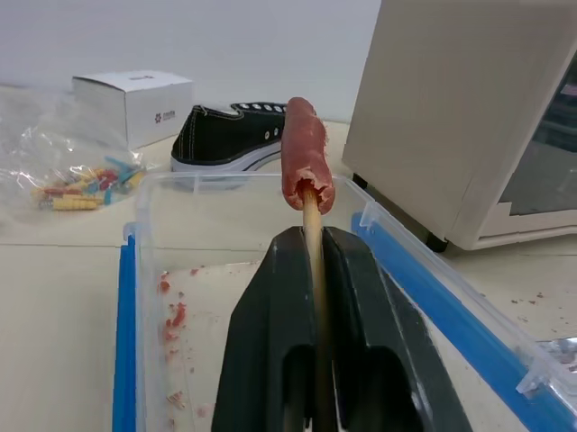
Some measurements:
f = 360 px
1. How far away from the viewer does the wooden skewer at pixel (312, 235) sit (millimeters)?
89 mm
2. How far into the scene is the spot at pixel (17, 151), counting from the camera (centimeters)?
27.7 cm
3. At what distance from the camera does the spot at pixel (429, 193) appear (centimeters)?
27.9 cm
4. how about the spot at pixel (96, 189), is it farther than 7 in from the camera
yes
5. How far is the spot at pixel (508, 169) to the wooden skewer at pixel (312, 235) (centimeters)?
19.0 cm
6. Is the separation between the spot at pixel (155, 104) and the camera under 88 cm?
yes
